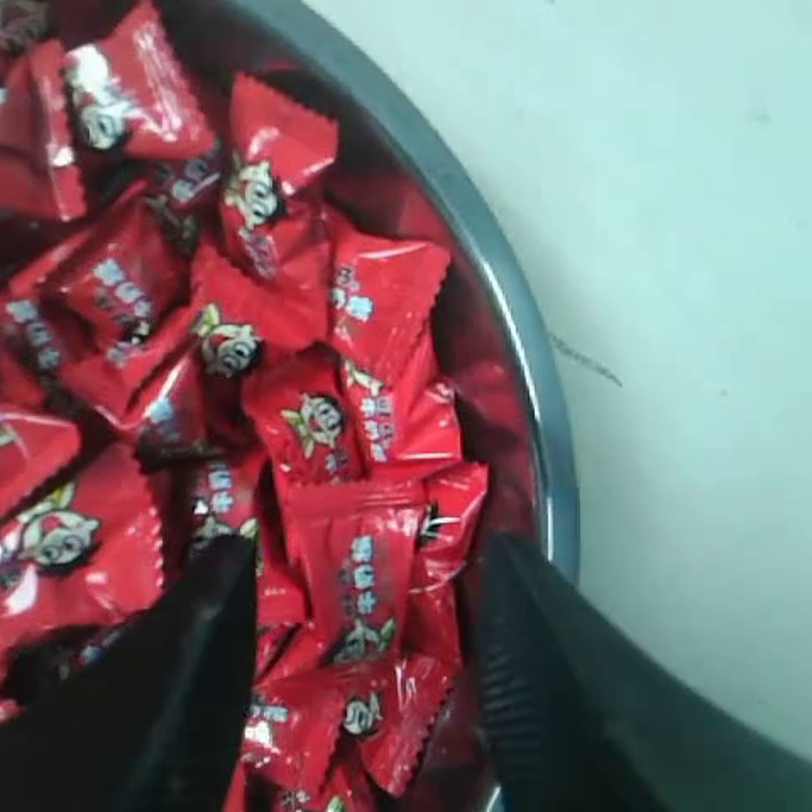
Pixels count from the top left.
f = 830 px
Question: For a straight-on approach to the steel bowl at (403, 185), what lateral and vertical repositioning does the gripper need first, in mm?
Answer: right 6 millimetres; up 50 millimetres

Question: Along the approach vector, what's the offset from the TCP to the steel bowl at (403, 185), in mm?
Answer: 53 millimetres

